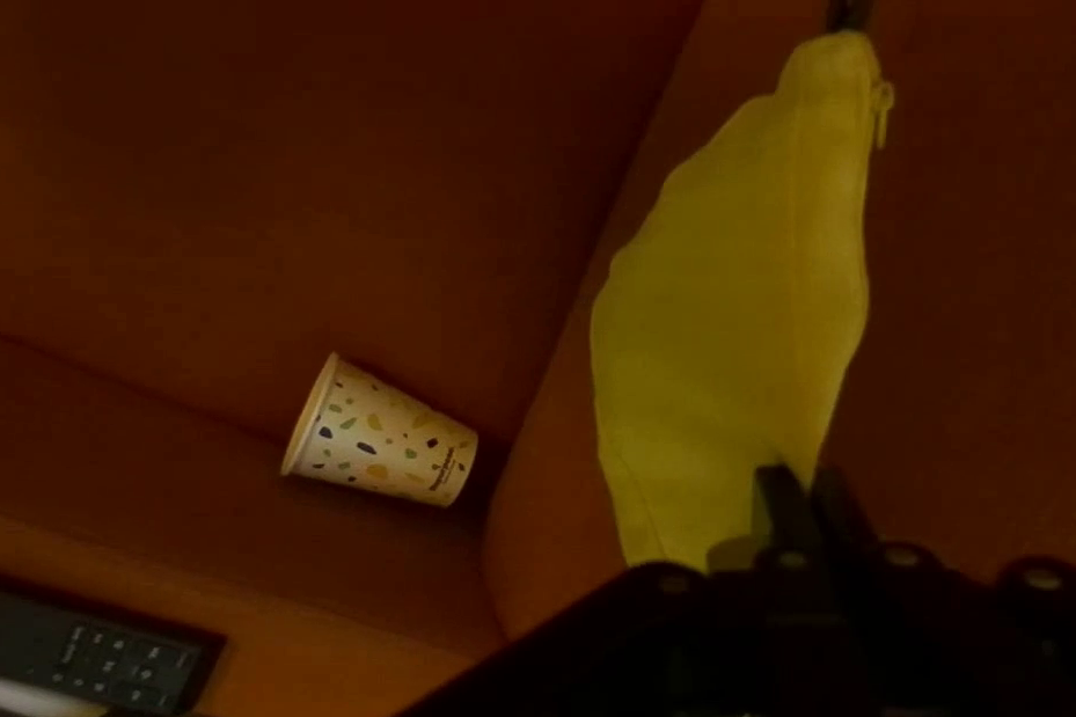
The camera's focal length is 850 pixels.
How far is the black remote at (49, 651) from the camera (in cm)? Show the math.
Real size ≈ 4.5 cm
Opposite edges: (41, 686), (64, 598)
Size in the image = √((64 - 41)² + (686 - 598)²) = 91 px
Distance from the camera = focal length · real size / size in the image = 850 · 4.5 / 91 = 42.0 cm
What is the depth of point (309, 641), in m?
0.449
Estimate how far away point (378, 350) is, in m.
0.590
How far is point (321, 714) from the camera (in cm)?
46.0
